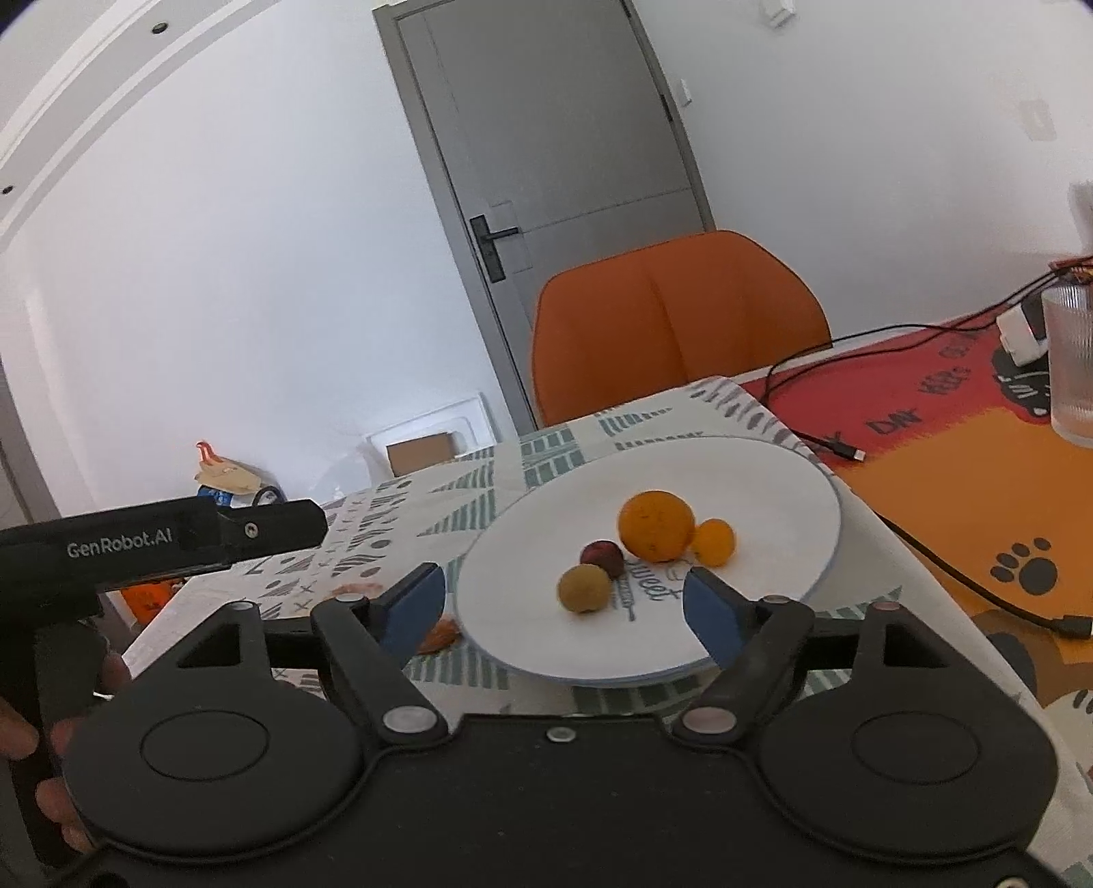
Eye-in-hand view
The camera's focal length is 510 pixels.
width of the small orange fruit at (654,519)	4.2 centimeters
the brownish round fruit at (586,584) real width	2.8 centimeters
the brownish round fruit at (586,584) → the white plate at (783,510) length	11.3 centimeters
